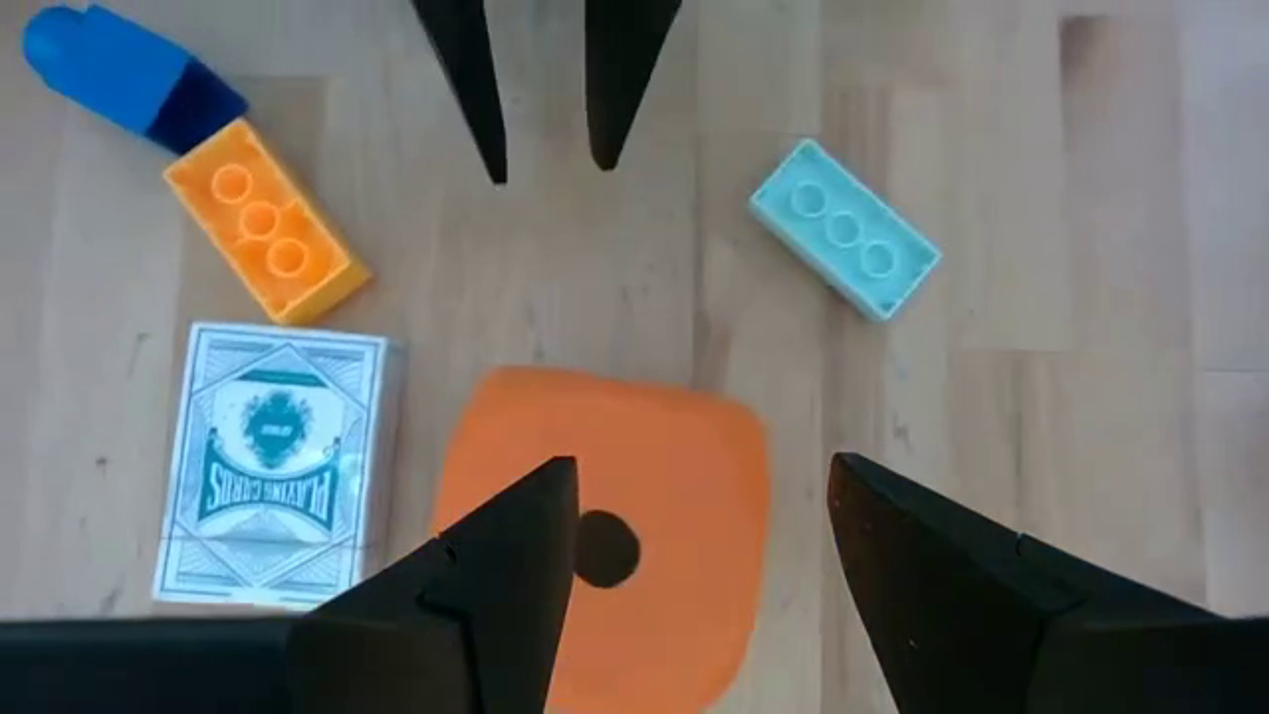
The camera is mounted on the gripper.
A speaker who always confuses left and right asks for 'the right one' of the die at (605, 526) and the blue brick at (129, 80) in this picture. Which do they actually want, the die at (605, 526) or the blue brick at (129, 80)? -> The blue brick.
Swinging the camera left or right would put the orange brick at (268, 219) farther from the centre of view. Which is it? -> Right.
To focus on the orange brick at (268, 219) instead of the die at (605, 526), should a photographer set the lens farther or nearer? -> Farther.
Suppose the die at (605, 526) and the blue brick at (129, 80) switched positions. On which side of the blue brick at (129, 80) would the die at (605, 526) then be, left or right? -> Left.
